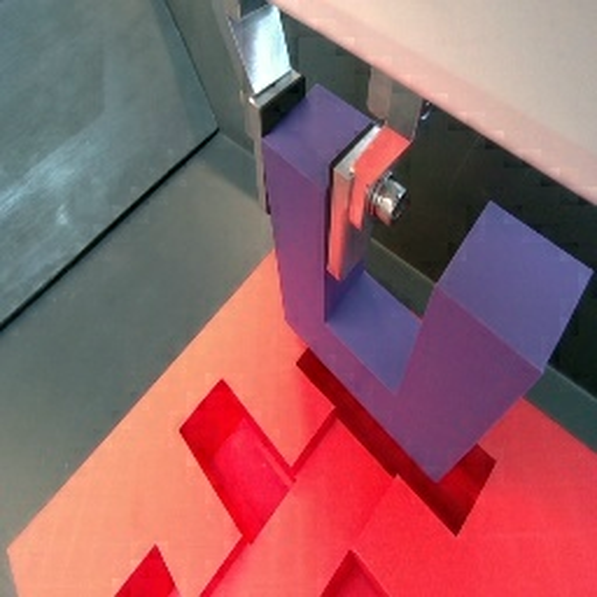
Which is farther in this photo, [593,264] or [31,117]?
[31,117]

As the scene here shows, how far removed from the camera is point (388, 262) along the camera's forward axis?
0.30m

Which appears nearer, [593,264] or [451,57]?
[451,57]

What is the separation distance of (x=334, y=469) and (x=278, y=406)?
40 millimetres

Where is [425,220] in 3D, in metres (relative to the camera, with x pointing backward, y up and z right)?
(-0.272, 0.044, 0.100)

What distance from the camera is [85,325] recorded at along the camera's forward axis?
339mm

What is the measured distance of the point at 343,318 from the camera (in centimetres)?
17.7

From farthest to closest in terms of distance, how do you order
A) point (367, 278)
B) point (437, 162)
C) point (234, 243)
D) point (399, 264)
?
1. point (234, 243)
2. point (399, 264)
3. point (437, 162)
4. point (367, 278)

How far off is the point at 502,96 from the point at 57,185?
430mm

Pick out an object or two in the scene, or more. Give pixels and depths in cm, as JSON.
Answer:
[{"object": "dark-red cut-out", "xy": [246, 446], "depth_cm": 24.5}]

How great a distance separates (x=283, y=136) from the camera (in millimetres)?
130

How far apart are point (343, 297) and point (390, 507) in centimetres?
7.7

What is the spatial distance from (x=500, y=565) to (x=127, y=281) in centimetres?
33.6

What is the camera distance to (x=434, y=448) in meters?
0.16

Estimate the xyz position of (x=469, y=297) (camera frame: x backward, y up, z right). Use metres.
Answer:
(-0.100, 0.000, 0.049)

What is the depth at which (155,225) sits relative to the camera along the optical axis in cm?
38.7

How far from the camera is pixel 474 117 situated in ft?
0.23

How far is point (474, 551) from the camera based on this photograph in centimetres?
15.4
